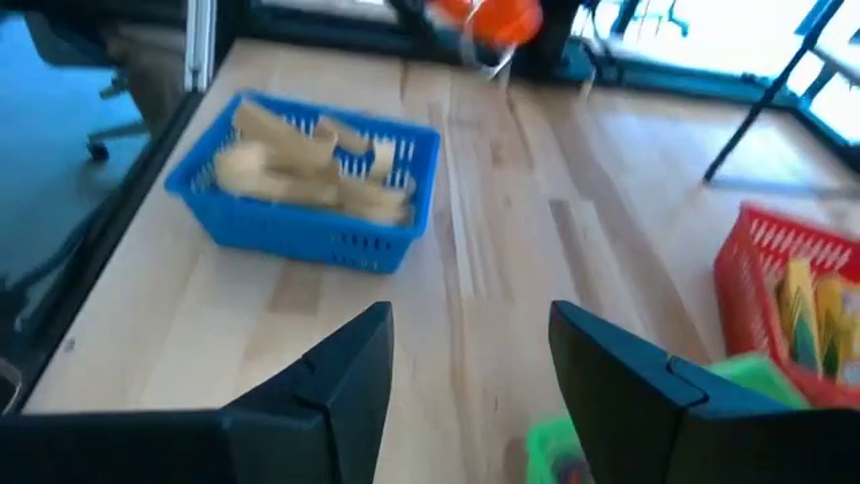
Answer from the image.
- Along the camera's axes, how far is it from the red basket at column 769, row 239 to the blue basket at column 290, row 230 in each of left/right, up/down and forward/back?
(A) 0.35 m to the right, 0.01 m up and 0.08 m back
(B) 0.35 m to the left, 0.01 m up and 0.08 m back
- B
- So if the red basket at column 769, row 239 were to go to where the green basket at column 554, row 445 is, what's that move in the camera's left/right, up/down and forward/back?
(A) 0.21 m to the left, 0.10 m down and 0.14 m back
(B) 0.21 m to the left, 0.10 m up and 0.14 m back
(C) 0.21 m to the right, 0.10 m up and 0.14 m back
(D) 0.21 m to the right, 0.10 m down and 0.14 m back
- A
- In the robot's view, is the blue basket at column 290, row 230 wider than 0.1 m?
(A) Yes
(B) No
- A
